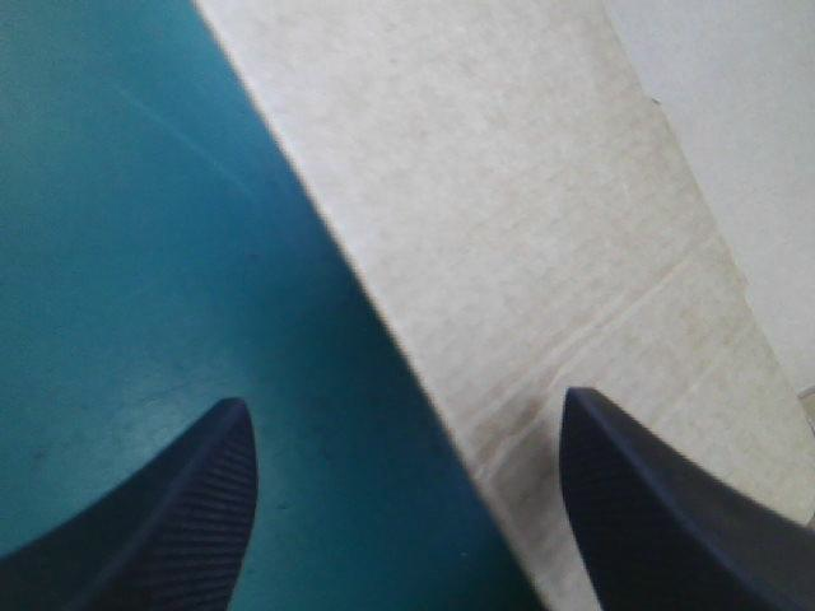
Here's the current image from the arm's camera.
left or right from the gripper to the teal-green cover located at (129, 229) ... Left
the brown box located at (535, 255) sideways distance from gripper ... 2.9 cm to the right
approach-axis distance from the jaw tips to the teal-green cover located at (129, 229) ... 10.3 cm
